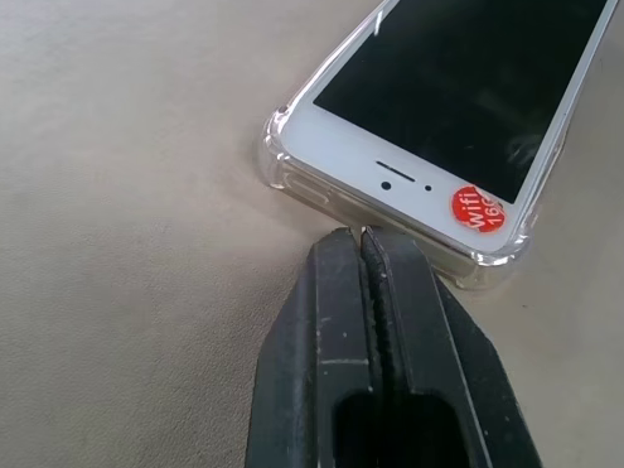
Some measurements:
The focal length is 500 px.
(1) The spot at pixel (155, 421) vs the spot at pixel (571, 75): is the first one farther from the camera?
A) Yes B) No
Solution: B)
(2) What distance separates the spot at pixel (223, 210) from the camera?
A) 217 mm B) 103 mm
Solution: B)
(3) What's the range from the camera to the spot at pixel (236, 106)?
A) 56 mm B) 118 mm C) 250 mm
Solution: B)
